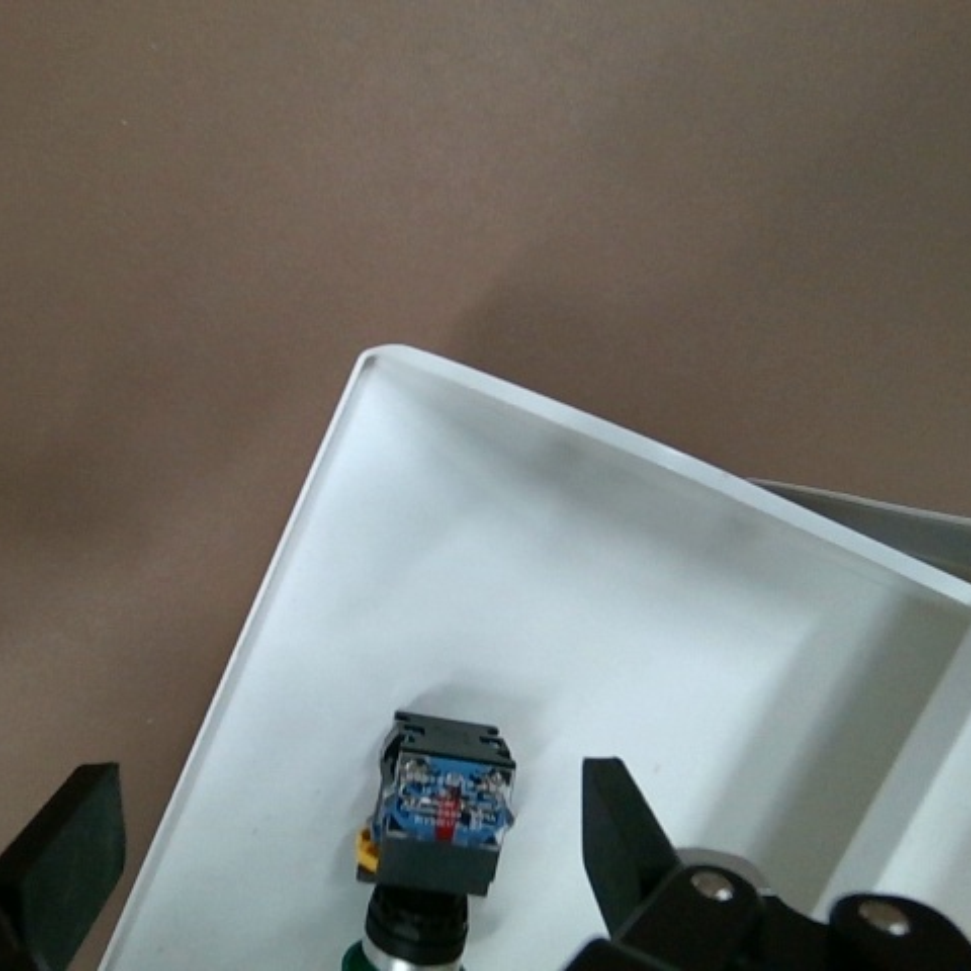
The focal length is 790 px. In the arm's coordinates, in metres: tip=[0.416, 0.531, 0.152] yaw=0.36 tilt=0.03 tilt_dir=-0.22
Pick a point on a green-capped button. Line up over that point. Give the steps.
Green-capped button: at (446, 812)
Spot straight below the gripper: (358, 653)
Gap right in the picture ≈ 0.025 m
Gap up in the picture ≈ -0.044 m
Picture right, in the arm's axes = (cos(yaw), sin(yaw)) = (cos(0.36), sin(0.36)) = (0.936, 0.352)
Picture up, in the arm's axes = (-sin(yaw), cos(yaw)) = (-0.352, 0.936)
Move = gap right · picture right + gap up · picture up = 0.025 · (0.936, 0.352) + (-0.044) · (-0.352, 0.936) = (0.039, -0.032) m
Target = tip + move = (0.416, 0.531) + (0.039, -0.032) = (0.455, 0.499) m
Distance to move = √(0.039² + (-0.032)²) = 0.050 m
Already lined up (within 0.02 m)? 0.050 ≥ 0.02, so no
